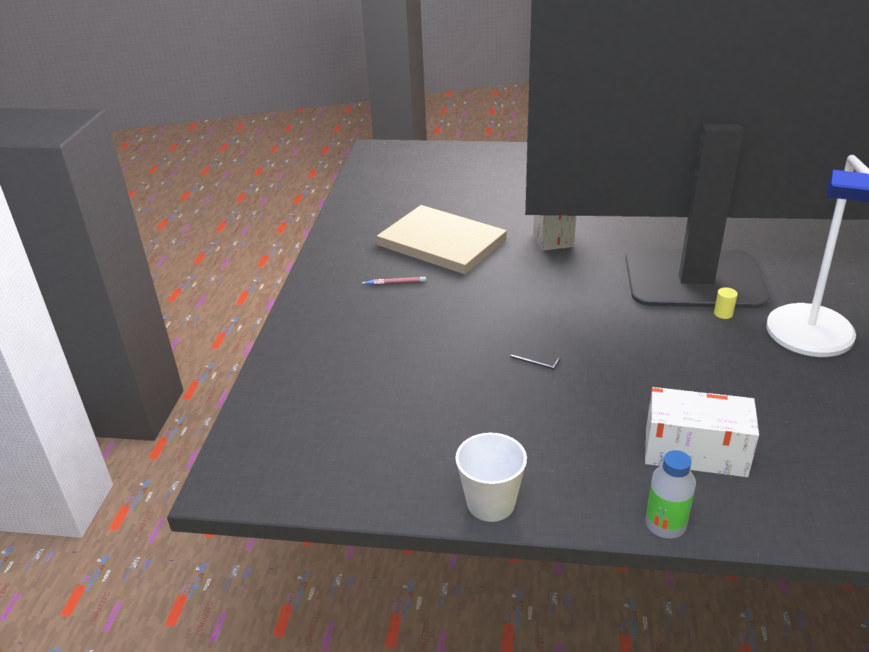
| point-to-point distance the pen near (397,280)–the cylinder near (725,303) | 54 cm |
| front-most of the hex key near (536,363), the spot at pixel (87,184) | The hex key near (536,363) |
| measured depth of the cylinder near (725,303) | 131 cm |
